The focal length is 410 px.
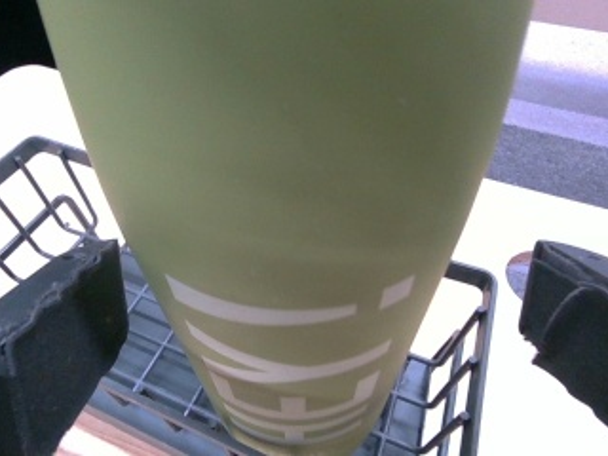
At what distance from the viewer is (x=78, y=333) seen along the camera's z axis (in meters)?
0.072

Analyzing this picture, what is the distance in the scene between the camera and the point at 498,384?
0.232 meters

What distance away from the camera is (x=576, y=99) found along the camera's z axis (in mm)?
1533

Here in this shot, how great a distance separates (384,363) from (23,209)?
0.330 metres

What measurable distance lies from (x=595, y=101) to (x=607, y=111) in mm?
55

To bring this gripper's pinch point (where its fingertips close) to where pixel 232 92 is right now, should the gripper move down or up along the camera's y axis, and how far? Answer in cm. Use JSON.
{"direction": "up", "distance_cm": 2.2}

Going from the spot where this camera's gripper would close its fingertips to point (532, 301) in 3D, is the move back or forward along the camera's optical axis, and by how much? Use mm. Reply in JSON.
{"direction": "back", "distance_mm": 27}

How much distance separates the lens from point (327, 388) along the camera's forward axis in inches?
3.48

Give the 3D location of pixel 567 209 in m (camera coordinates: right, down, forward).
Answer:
(0.199, -0.014, 0.320)

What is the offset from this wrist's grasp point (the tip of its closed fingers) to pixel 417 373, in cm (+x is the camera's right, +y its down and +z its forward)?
(5.0, 6.4, 8.8)

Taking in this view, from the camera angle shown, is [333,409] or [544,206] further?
[544,206]

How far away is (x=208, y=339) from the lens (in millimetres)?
79

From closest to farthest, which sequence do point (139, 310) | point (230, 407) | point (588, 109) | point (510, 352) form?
point (230, 407) → point (139, 310) → point (510, 352) → point (588, 109)

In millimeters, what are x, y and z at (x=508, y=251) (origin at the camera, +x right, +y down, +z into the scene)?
(142, 17, 292)

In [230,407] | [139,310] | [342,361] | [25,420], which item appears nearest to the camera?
[25,420]

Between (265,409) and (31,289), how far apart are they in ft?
0.189

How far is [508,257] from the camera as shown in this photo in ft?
0.948

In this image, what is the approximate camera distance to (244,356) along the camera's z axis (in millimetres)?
79

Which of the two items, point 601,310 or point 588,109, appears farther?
point 588,109

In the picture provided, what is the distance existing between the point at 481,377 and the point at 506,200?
225mm

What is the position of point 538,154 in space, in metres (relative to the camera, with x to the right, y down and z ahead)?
(0.763, -0.239, 1.368)

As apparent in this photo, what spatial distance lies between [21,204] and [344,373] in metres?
0.333

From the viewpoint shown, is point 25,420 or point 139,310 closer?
point 25,420

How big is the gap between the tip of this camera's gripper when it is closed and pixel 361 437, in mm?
72

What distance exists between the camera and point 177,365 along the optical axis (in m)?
0.195

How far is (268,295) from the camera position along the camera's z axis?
6.6 centimetres

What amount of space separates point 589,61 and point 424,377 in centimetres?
177.5
